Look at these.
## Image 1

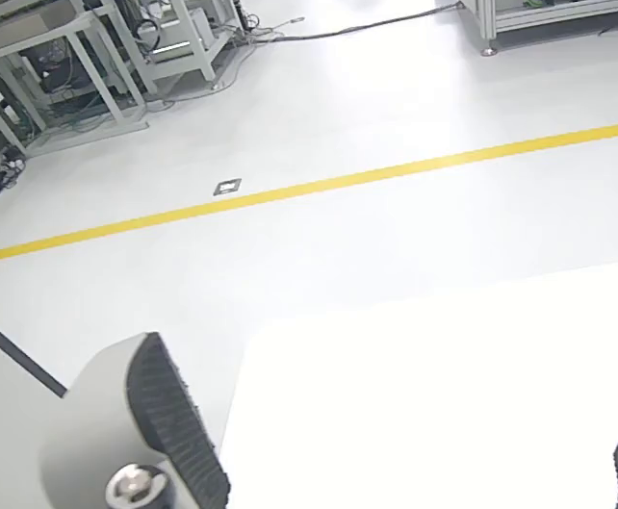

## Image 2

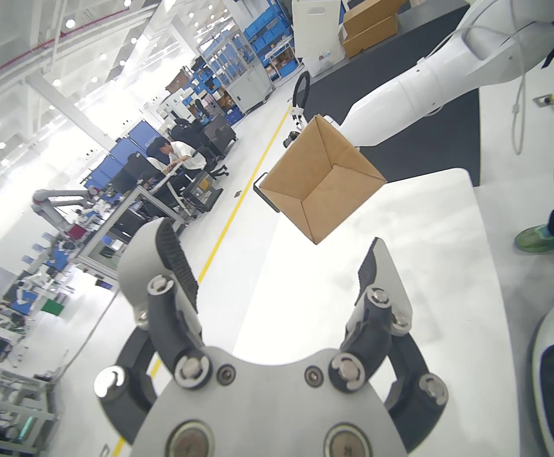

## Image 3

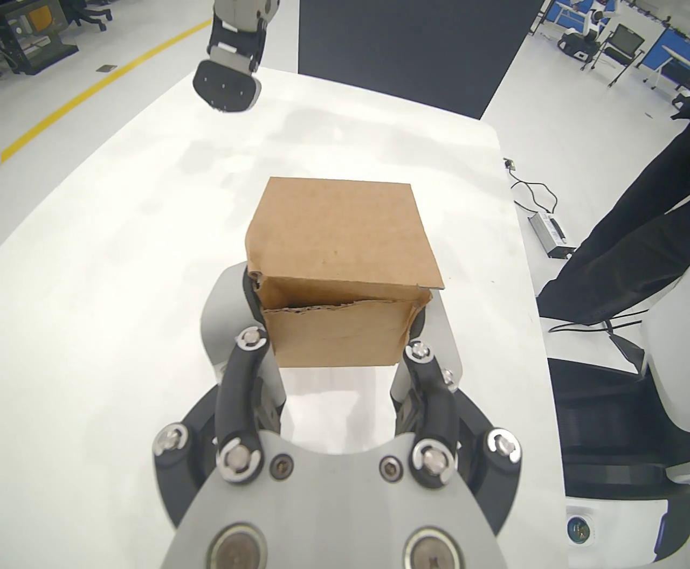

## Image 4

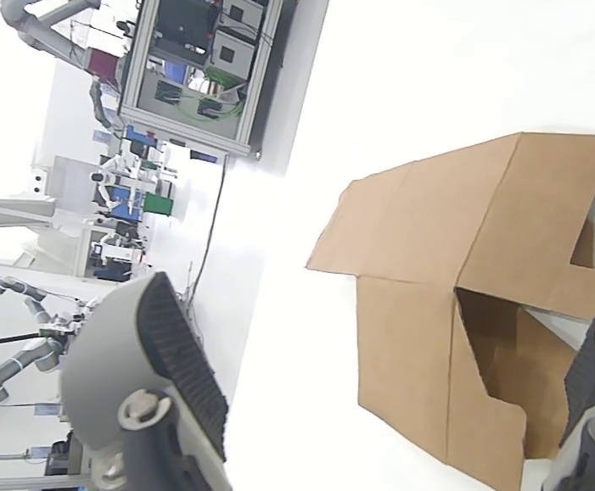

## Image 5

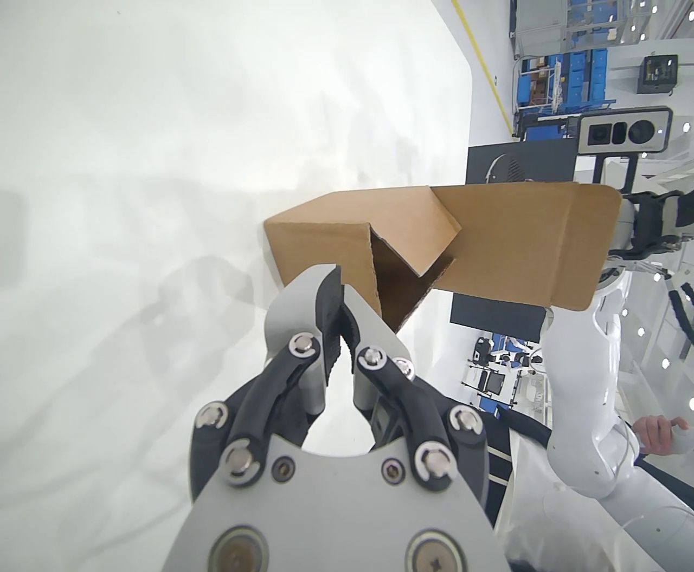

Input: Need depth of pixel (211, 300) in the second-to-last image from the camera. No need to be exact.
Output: 3.8m
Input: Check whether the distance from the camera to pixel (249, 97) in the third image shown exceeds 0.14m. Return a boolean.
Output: True
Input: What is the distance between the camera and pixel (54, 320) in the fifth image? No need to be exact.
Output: 0.1m
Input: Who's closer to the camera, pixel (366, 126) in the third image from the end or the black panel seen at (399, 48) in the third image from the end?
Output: Pixel (366, 126) in the third image from the end
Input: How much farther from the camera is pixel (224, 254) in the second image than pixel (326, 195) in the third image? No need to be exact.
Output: 2.1m
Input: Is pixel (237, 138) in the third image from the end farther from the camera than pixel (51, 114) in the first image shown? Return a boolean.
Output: False
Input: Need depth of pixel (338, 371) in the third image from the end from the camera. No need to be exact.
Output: 0.2m
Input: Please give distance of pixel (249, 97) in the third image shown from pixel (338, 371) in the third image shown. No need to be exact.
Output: 0.3m
